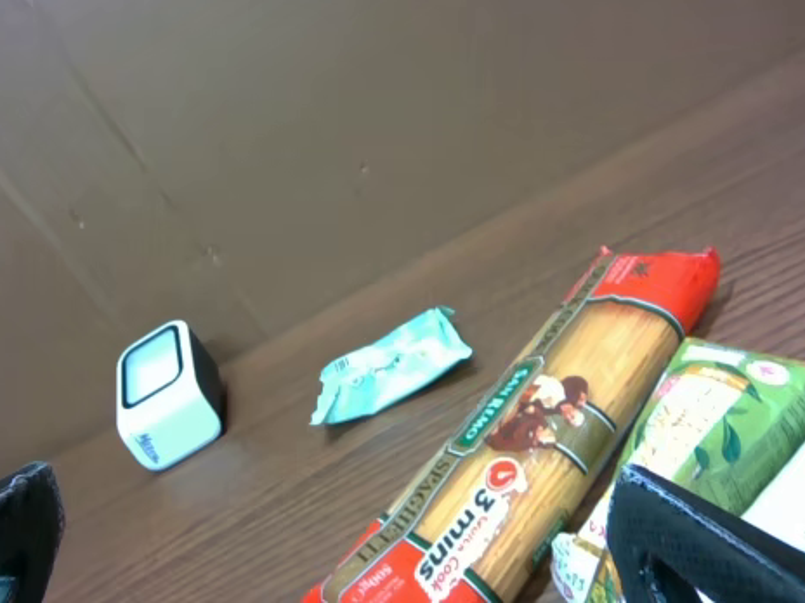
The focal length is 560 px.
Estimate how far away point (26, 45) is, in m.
0.557
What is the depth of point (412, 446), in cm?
38.4
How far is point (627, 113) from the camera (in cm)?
58.2
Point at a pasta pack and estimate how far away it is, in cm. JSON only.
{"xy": [455, 544], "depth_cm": 26.1}
